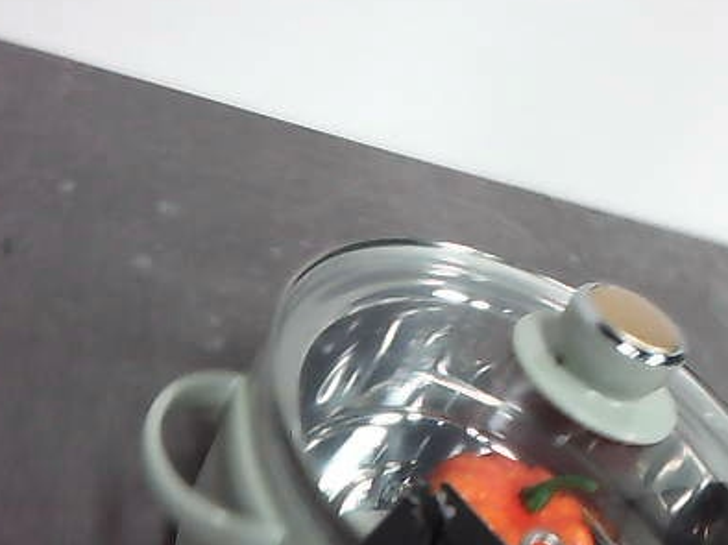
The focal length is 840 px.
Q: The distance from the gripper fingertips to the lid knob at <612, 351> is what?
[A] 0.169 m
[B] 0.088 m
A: A
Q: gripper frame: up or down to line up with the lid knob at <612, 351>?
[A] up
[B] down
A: B
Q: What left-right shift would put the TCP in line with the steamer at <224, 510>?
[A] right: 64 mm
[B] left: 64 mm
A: B
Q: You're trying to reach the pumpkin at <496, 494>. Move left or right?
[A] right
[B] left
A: A
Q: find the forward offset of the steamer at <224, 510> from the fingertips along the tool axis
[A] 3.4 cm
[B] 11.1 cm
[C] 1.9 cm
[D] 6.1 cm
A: B
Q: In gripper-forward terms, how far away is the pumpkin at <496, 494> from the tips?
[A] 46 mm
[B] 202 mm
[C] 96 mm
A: B
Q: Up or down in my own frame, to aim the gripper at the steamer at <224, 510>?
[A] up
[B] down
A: B
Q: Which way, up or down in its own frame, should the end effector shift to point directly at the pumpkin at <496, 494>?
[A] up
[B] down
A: B
